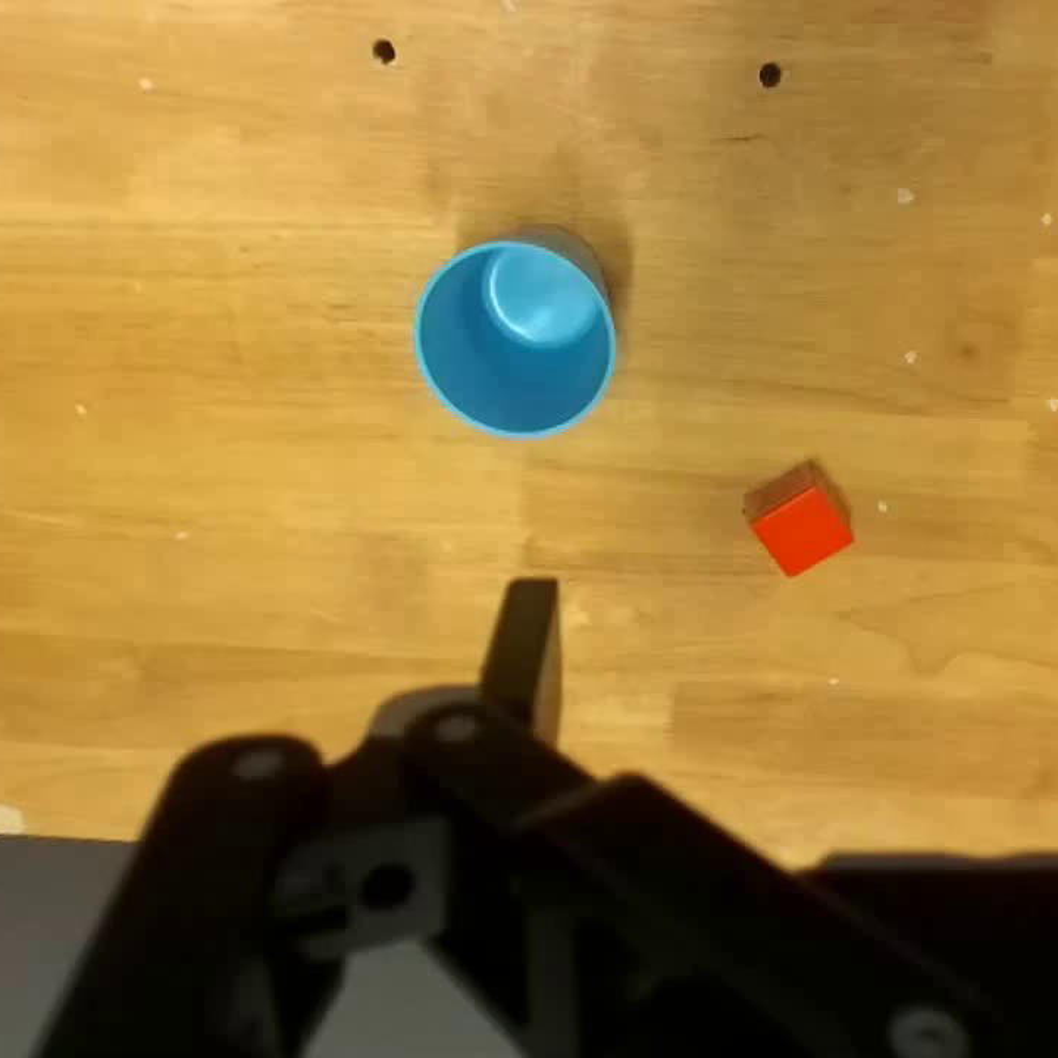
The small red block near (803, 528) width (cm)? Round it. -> 5 centimetres or so.
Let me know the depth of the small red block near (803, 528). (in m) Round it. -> It's about 0.52 metres away.
